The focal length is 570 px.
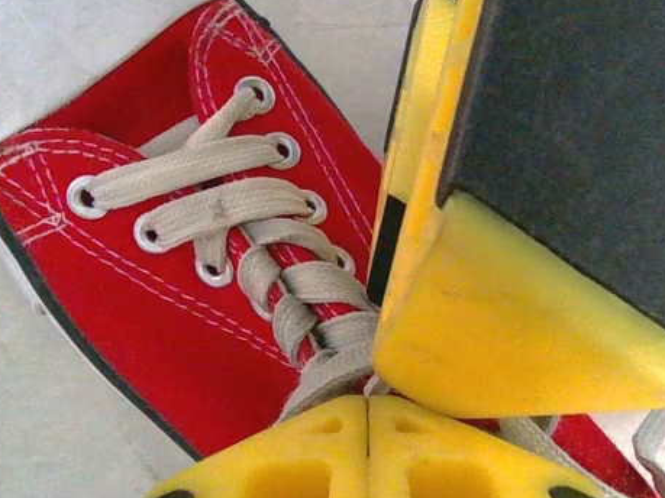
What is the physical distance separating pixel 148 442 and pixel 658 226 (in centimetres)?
14.2

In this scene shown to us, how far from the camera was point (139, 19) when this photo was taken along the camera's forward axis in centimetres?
13.2

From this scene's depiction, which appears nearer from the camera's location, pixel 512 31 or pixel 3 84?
pixel 512 31

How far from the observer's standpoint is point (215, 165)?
0.414ft

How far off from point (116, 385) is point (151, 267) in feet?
0.092

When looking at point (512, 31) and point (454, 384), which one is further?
point (454, 384)

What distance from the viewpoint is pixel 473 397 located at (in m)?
0.073

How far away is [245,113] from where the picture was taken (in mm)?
132

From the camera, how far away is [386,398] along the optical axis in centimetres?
8.8

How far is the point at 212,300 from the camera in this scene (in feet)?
0.429

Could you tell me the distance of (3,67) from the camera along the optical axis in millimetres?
129

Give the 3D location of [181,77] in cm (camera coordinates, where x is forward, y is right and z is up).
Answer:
(13.5, -3.6, 4.1)

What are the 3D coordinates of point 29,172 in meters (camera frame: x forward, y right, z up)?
(0.129, -0.067, 0.017)

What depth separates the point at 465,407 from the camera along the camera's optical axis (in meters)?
0.076

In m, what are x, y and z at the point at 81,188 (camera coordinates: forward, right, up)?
(0.129, -0.056, 0.014)

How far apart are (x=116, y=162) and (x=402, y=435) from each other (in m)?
0.088

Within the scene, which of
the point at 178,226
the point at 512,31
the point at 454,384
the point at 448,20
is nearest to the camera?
the point at 512,31

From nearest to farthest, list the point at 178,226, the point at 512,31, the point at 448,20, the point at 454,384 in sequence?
the point at 512,31 → the point at 454,384 → the point at 448,20 → the point at 178,226

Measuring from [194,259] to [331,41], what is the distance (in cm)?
9.6

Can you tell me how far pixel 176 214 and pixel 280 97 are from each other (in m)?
0.039

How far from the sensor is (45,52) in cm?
12.9

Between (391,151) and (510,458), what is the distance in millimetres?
64

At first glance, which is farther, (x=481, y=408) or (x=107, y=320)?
(x=107, y=320)
